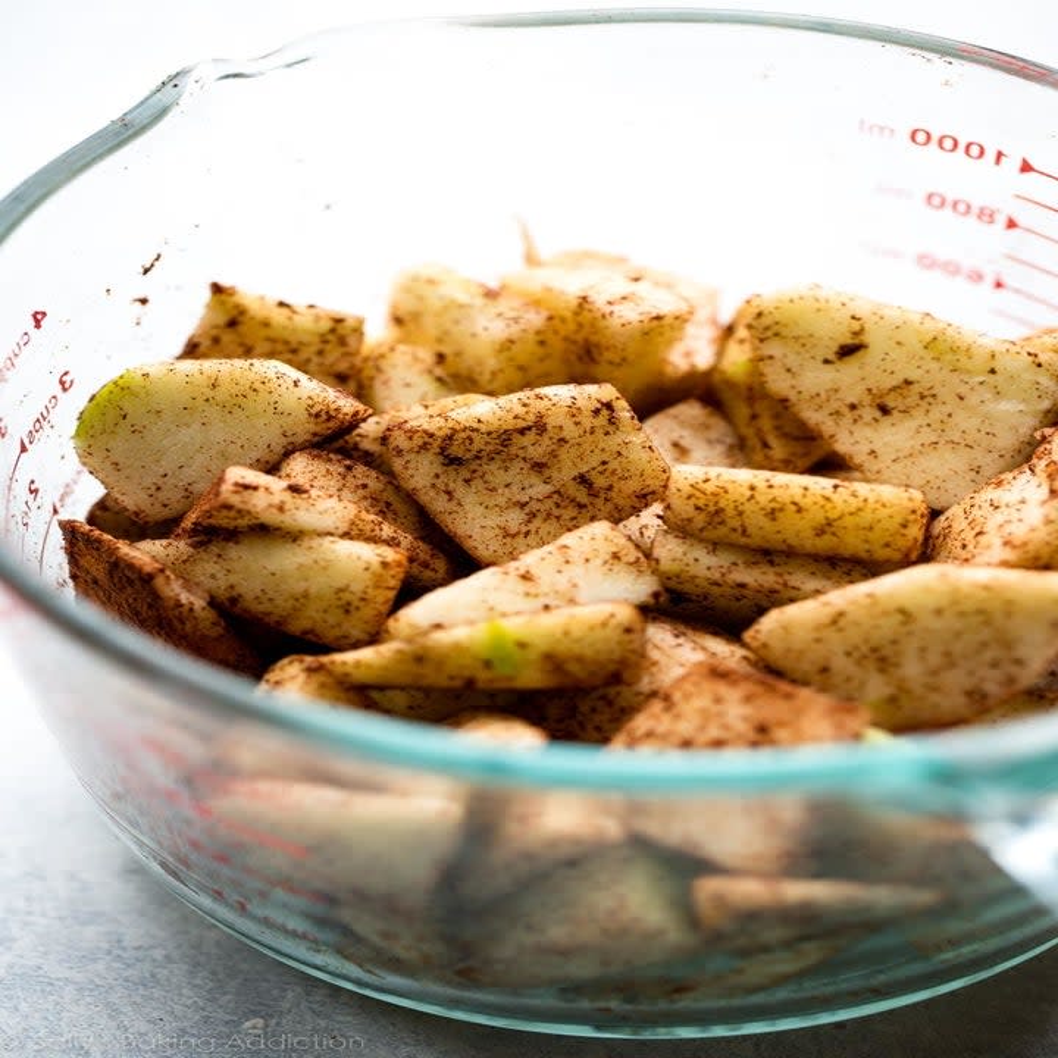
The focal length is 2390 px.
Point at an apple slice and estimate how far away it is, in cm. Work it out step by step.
Location: (497, 653)
Edges: (265, 676), (641, 641)
Apparent size = √((641 - 265)² + (676 - 641)²) = 378 px
True size ≈ 5.2 cm
Depth = focal length · true size / apparent size = 2390 · 5.2 / 378 = 32.9 cm
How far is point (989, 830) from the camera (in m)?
0.30
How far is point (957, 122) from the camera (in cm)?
42.0
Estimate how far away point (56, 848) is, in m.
0.39
